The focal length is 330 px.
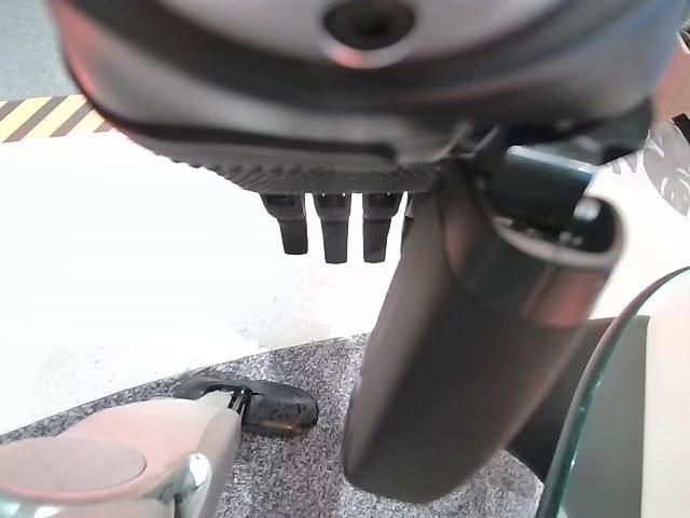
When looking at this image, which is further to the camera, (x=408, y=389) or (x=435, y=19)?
(x=408, y=389)

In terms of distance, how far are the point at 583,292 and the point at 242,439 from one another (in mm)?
512

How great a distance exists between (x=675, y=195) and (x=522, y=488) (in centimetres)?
100.8

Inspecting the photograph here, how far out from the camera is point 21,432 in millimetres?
405

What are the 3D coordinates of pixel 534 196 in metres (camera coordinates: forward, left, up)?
(0.061, -0.032, 0.014)

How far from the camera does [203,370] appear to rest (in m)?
0.48

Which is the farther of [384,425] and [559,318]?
[384,425]

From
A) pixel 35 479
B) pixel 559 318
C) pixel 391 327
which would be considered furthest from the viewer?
pixel 35 479

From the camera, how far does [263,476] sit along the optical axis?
0.46m

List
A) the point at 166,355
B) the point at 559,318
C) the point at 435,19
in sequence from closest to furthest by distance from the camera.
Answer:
the point at 435,19
the point at 559,318
the point at 166,355

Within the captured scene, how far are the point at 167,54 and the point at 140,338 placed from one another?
1.764ft

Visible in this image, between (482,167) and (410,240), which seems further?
(410,240)

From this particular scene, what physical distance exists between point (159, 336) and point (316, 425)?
0.27 metres

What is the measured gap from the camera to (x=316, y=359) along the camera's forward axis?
527 millimetres

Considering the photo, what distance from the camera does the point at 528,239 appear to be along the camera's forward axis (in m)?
0.06

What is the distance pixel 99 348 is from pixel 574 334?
0.58 meters

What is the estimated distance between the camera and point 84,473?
0.14 metres

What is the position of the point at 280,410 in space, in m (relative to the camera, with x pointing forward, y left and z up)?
(0.468, 0.116, -0.197)

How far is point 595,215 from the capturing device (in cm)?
6.3

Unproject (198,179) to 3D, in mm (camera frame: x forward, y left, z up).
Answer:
(568, 285, 165)

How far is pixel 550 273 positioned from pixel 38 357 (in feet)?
2.02

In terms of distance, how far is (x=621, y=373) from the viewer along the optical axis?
21.6 centimetres

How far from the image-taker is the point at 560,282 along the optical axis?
2.47 inches
